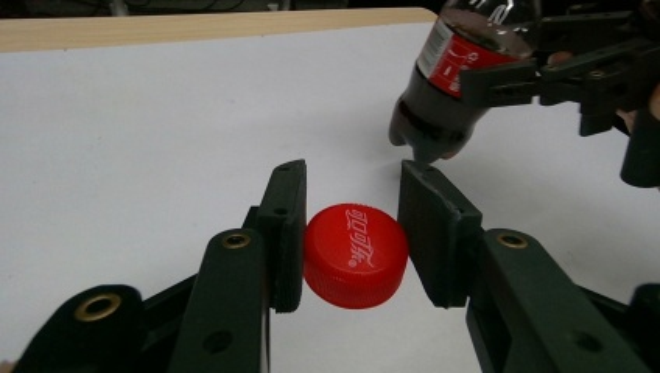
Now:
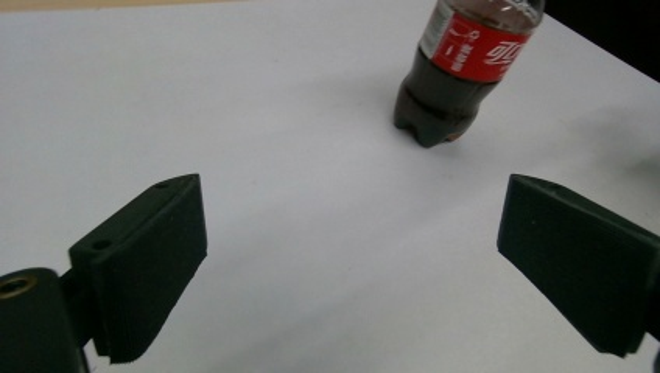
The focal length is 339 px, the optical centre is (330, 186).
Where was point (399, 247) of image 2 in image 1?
hidden
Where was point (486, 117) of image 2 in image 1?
hidden
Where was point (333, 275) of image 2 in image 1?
hidden
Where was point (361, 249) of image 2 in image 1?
hidden
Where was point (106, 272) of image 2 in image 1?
on the gripper
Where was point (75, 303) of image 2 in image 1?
on the gripper
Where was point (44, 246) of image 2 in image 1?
out of view
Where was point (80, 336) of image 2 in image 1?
on the gripper
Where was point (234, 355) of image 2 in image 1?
out of view
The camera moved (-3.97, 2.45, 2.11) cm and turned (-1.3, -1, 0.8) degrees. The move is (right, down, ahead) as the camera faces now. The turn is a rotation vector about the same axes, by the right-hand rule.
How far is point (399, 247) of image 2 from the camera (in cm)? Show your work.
In image 1: hidden, so can't triangulate
Depth ≈ 20.4 cm
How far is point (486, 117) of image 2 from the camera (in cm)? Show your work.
In image 1: hidden, so can't triangulate
Depth ≈ 31.1 cm
